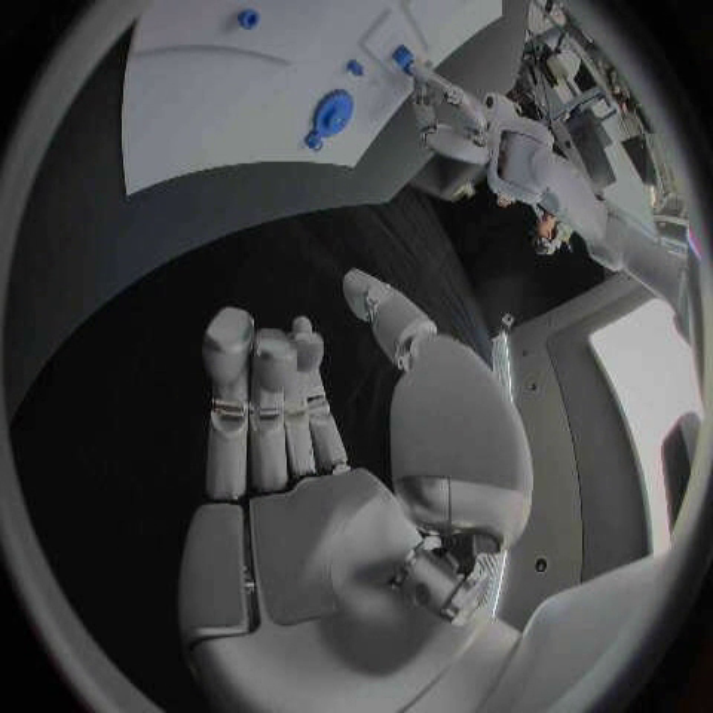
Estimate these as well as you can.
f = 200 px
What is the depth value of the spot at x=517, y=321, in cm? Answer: ~296.8 centimeters
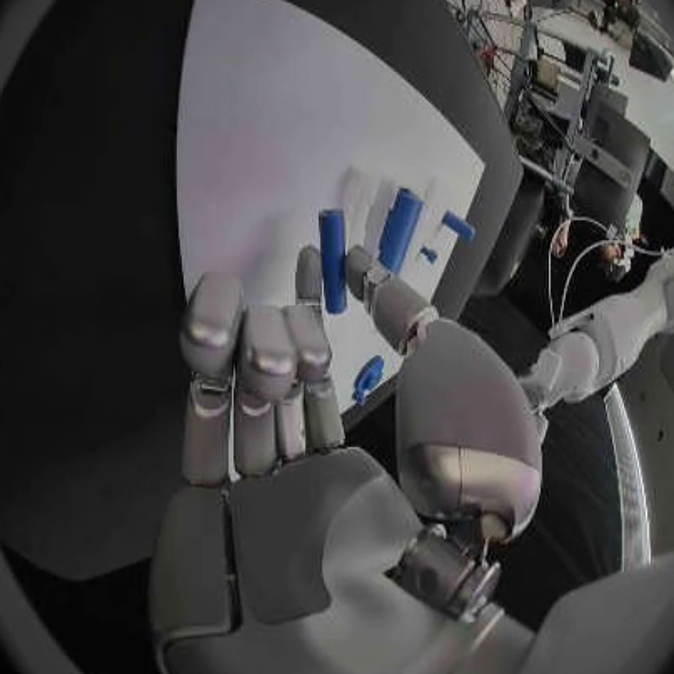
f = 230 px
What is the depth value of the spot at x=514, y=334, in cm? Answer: ~202.9 centimeters
